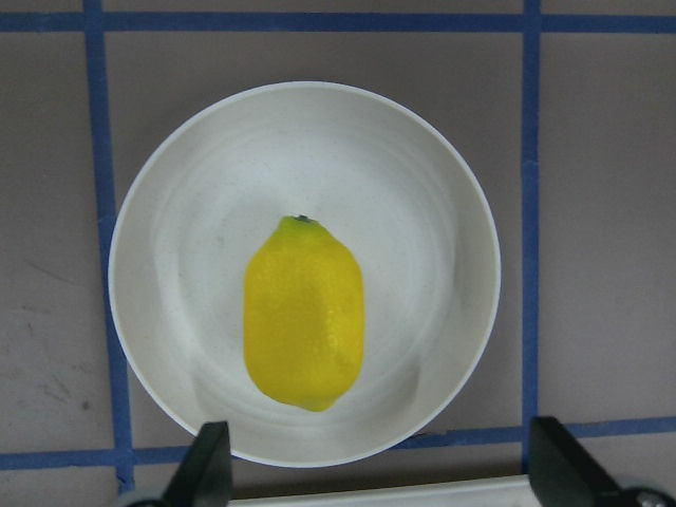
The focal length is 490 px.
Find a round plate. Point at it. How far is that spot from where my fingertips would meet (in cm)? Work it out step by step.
Where the fingertips would meet: pixel (376, 430), depth ≈ 16.0 cm
Round plate: pixel (421, 191), depth ≈ 26.6 cm
Ahead = object depth - fingertip depth = 26.6 - 16.0 = 10.6 cm
Right of the fingertips ≈ 3.2 cm
Down from the fingertips ≈ -9.1 cm
Straight-line distance = √(ahead² + right² + down²) = √(10.6² + 3.2² + (-9.1)²) = 14.3 cm
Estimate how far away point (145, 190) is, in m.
0.241
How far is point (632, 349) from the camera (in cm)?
29.2
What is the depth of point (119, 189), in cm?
26.3
